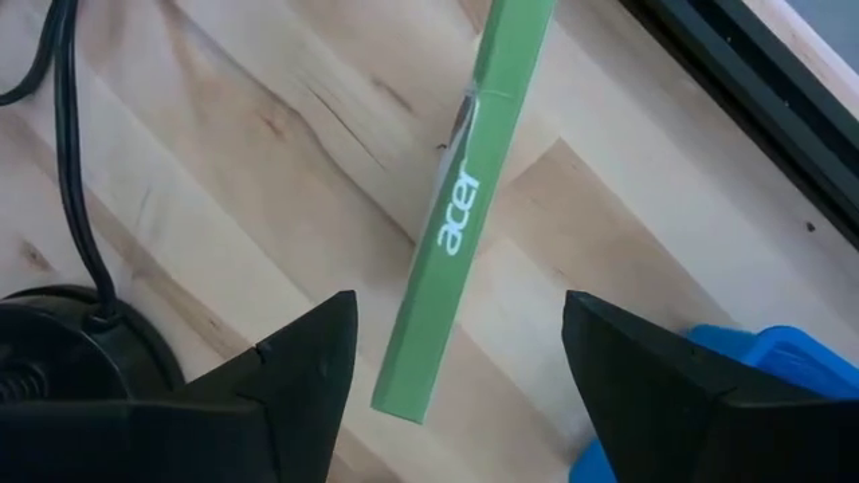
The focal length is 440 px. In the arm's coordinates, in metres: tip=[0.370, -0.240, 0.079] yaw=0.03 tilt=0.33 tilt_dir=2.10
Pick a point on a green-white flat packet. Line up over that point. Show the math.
Green-white flat packet: pixel (463, 216)
Spot straight below the gripper: (485, 267)
Gap right in the picture ≈ -0.002 m
Gap up in the picture ≈ 0.023 m
Picture right, in the arm's axes = (cos(yaw), sin(yaw)) = (cos(0.03), sin(0.03)) = (1.000, 0.030)
Picture up, in the arm's axes = (-sin(yaw), cos(yaw)) = (-0.030, 1.000)
Move = gap right * picture right + gap up * picture up = -0.002 * (1.000, 0.030) + 0.023 * (-0.030, 1.000) = (-0.003, 0.023) m
New position = tip + move = (0.370, -0.240) + (-0.003, 0.023) = (0.367, -0.217) m
Distance to move = sqrt((-0.003)^2 + 0.023^2) = 0.023 m
Lined up already (within 0.02 m)? 0.023 >= 0.02, so no
